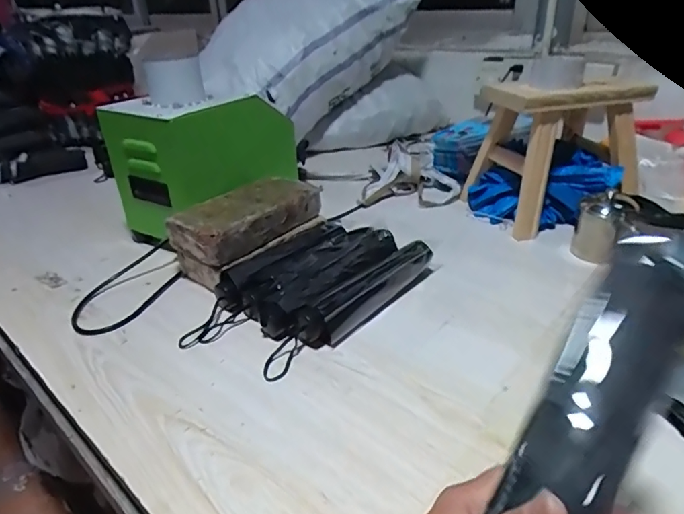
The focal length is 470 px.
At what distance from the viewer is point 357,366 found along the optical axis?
1.826ft

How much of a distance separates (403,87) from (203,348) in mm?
1018

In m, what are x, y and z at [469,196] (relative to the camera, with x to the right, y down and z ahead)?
(0.249, -0.117, 0.919)

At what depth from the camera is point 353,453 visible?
17.80 inches

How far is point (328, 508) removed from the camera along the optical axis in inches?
15.68

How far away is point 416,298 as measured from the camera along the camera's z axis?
0.664 meters

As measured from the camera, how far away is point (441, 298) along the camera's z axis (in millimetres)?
662

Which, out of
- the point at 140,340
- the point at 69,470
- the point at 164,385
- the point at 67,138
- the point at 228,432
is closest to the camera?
the point at 228,432

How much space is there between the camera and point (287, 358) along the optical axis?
0.560 meters

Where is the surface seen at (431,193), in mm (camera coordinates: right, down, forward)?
(185, -131, 978)

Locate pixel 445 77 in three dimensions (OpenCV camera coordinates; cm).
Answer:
(31.4, -54.7, 143.9)

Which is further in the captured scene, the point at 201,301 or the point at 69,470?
the point at 69,470

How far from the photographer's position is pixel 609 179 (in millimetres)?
778

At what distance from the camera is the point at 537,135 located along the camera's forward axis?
757mm

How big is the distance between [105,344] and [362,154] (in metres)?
0.861

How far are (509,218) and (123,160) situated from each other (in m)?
0.668

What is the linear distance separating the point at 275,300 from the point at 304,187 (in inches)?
9.64

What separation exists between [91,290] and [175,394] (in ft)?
0.922

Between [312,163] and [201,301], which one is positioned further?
[312,163]

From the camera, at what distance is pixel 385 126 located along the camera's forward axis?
1316mm

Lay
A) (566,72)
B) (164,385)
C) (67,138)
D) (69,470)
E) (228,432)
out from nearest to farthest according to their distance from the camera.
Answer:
(228,432) < (164,385) < (566,72) < (69,470) < (67,138)

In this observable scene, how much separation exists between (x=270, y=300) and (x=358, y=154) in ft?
2.570

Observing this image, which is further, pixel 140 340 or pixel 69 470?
pixel 69 470
